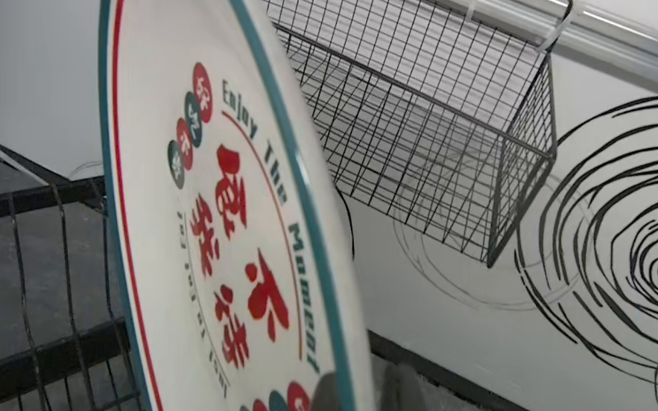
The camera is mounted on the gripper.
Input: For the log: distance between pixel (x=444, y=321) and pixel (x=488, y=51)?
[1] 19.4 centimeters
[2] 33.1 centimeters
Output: 2
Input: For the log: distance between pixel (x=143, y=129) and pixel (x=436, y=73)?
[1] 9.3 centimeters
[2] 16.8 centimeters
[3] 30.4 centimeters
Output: 3
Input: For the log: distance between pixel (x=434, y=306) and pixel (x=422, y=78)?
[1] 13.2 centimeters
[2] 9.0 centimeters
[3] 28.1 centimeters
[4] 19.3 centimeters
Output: 3
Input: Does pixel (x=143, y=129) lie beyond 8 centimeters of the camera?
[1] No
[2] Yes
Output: 2
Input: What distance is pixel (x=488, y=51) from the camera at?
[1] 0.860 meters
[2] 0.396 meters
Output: 2
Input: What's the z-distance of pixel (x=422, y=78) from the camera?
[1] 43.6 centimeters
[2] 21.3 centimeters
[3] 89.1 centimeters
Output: 1
